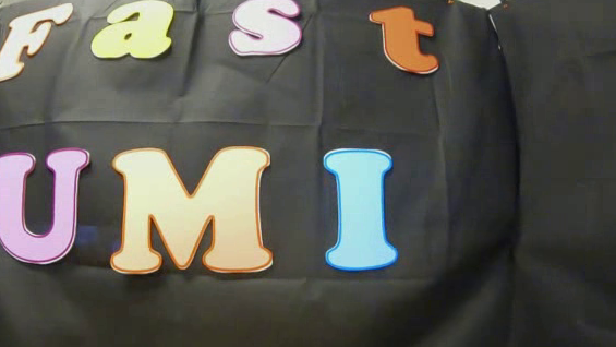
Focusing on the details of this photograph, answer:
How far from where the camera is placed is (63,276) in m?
0.596

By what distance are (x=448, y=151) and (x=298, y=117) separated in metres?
0.343

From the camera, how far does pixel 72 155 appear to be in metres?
0.654

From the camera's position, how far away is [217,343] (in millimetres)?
606

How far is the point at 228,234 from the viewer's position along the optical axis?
664mm

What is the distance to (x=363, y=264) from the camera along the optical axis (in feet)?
2.275

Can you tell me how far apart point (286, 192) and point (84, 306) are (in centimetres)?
49.6

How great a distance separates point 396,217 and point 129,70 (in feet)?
2.237

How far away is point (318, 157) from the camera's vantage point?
72.8cm

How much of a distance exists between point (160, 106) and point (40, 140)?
296 millimetres

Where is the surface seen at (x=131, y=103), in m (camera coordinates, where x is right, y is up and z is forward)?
(-0.363, 0.189, 0.696)

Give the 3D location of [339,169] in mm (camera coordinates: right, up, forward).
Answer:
(64, 11, 725)

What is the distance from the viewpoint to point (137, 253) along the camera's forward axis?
62.6cm

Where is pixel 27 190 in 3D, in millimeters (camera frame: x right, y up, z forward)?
(-608, 1, 623)

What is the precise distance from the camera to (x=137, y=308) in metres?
0.604

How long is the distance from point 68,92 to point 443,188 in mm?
873

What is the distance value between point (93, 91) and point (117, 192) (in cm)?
28.0

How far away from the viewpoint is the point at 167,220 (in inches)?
25.58
